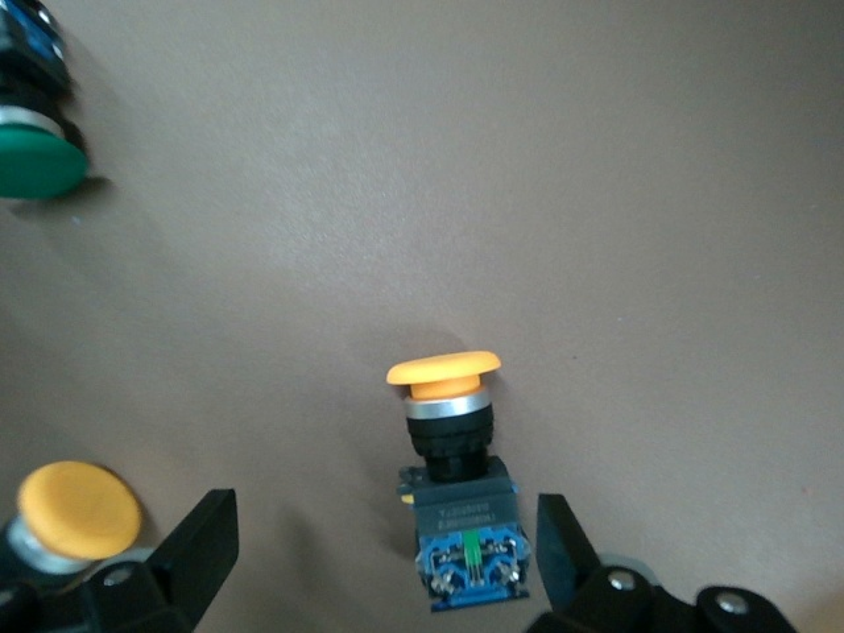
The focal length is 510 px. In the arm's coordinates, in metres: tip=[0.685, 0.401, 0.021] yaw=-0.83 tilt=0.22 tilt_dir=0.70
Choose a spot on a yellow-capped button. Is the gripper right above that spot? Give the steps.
Yellow-capped button: at (455, 495)
Spot straight below the gripper: (395, 486)
Gap right in the image ≈ 0.020 m
Gap up in the image ≈ 0.003 m
Image right, in the arm's axes = (cos(yaw), sin(yaw)) = (cos(-0.83), sin(-0.83)) = (0.675, -0.738)
Image up, in the arm's axes = (-sin(yaw), cos(yaw)) = (0.738, 0.675)
Move = gap right × image right + gap up × image up = 0.020 × (0.675, -0.738) + 0.003 × (0.738, 0.675) = (0.016, -0.013) m
New position = tip + move = (0.685, 0.401) + (0.016, -0.013) = (0.701, 0.388) m
Distance to move = √(0.016² + (-0.013)²) = 0.021 m
Lined up (within 0.02 m)? 0.021 ≥ 0.02, so no
